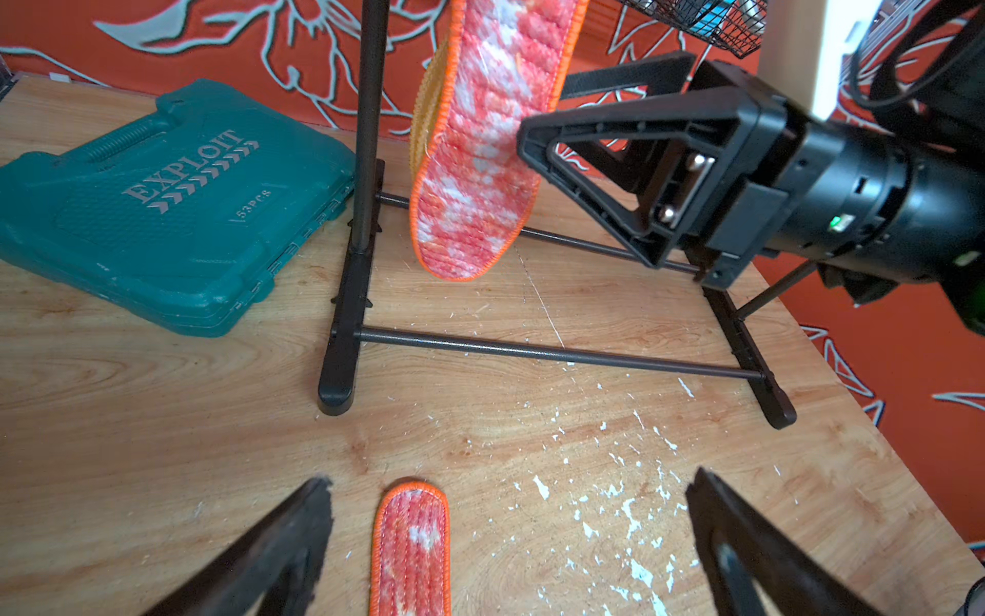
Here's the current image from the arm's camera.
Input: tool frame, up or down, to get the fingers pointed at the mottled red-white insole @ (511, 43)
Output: It's up.
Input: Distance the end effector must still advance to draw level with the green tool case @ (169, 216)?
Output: Around 21.6 centimetres to go.
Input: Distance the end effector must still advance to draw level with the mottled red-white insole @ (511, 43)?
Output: Around 11.3 centimetres to go.
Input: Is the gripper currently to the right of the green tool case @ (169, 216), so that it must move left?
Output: yes
